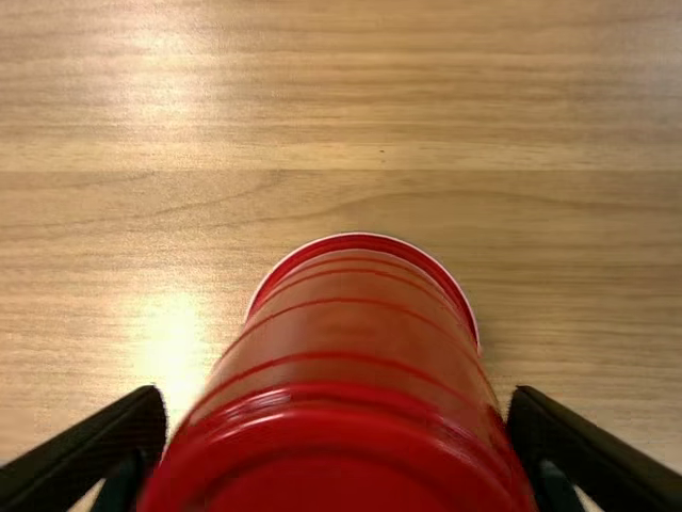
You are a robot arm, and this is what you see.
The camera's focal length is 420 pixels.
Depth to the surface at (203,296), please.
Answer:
I'd say 171 millimetres.
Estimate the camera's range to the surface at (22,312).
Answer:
Its depth is about 179 millimetres.
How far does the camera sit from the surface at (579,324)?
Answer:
Maybe 159 millimetres.
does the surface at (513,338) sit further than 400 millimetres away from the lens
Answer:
Nope.
